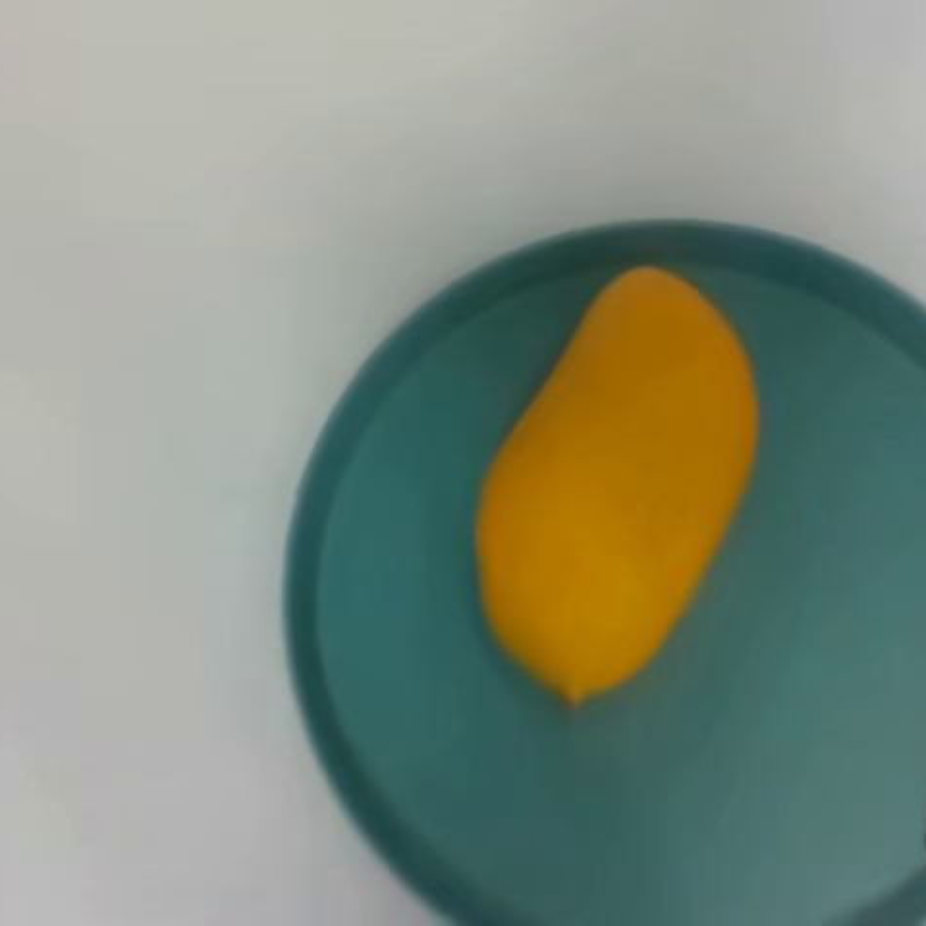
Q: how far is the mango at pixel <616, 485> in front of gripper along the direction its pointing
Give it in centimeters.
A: I'd say 16.7 centimeters.
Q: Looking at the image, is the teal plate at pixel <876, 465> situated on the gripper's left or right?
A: For the teal plate at pixel <876, 465>, it's right.
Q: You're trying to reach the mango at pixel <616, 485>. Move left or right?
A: I'd say right.
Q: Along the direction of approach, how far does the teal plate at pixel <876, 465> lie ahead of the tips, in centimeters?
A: About 22.1 centimeters along the axis.
